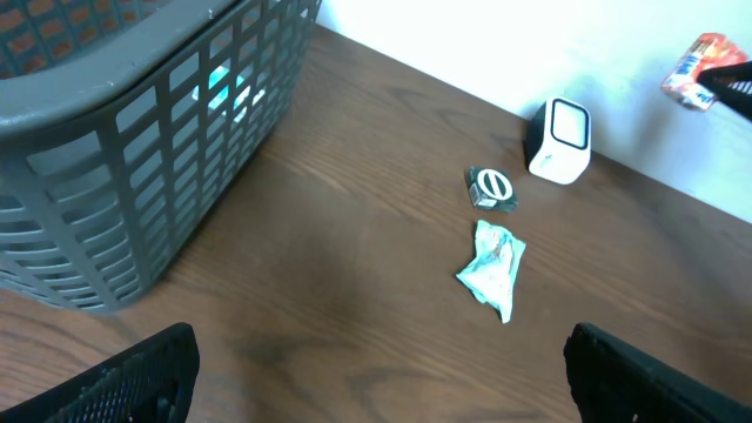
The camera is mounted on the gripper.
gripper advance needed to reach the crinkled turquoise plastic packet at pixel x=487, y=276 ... 12 in.
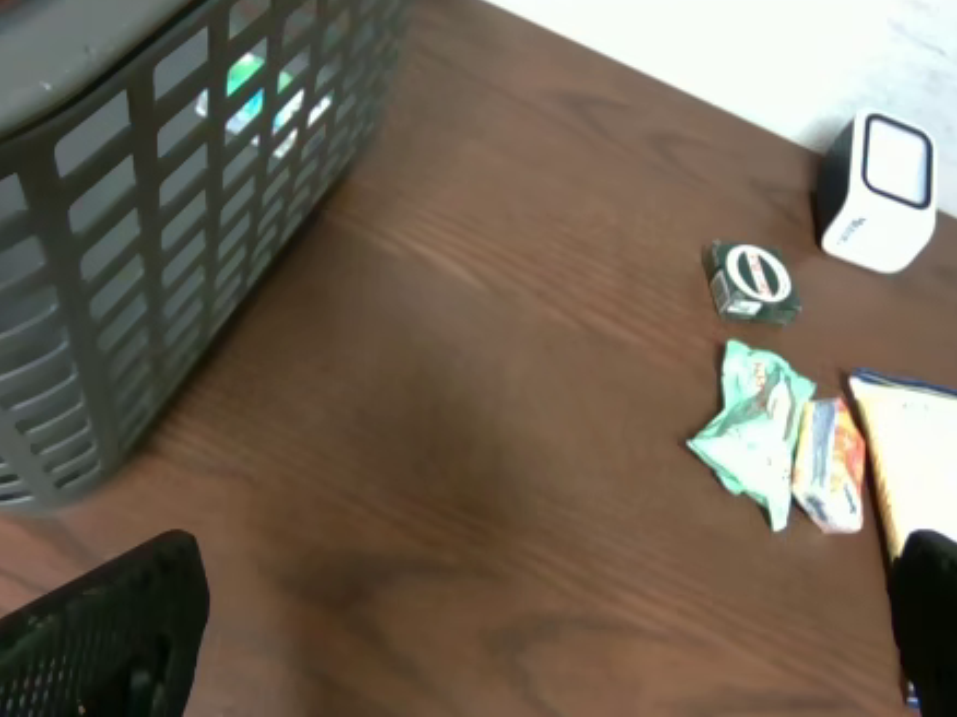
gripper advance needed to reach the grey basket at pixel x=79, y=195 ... 4 in.
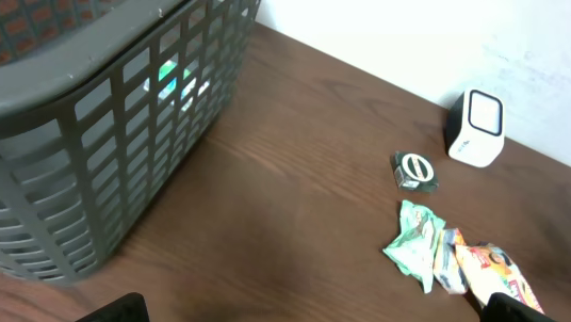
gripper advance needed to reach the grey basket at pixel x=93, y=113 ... 4 in.
